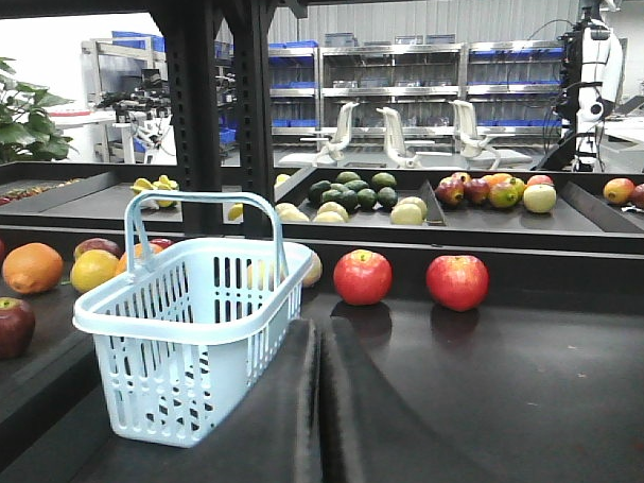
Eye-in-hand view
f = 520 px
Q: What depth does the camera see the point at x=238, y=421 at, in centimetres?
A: 7.7
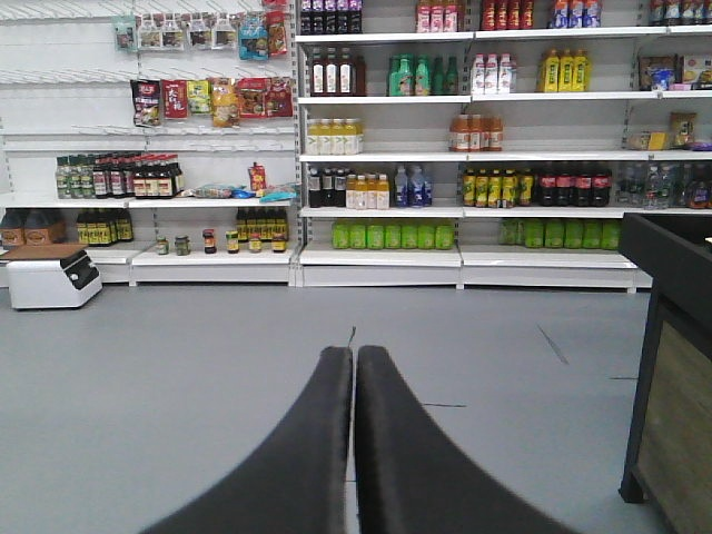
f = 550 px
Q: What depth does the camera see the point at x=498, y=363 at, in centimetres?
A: 219.2
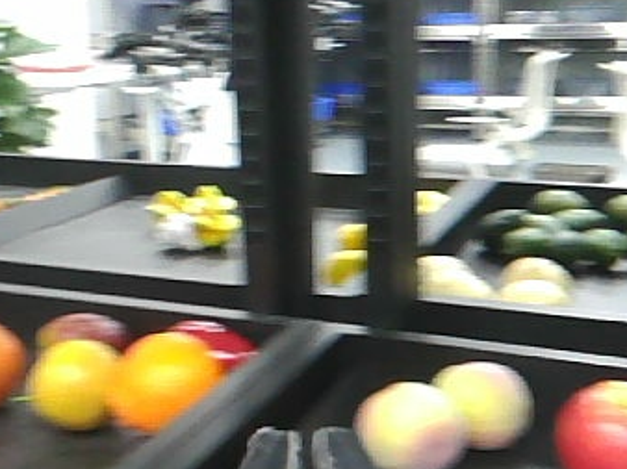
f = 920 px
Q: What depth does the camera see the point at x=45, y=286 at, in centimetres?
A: 115.5
